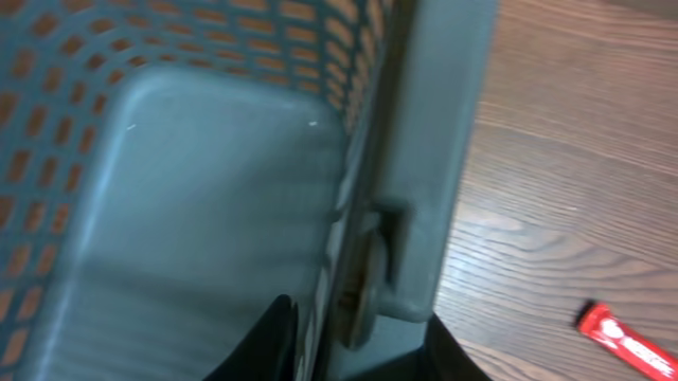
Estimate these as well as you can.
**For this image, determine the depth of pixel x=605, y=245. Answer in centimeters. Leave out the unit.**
32.5

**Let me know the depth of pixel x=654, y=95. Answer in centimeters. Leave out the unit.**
34.4

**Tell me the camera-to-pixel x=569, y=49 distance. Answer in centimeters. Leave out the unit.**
35.6

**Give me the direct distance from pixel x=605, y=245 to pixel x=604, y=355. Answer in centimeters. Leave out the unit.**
10.0

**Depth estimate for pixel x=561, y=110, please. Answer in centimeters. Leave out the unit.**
34.7

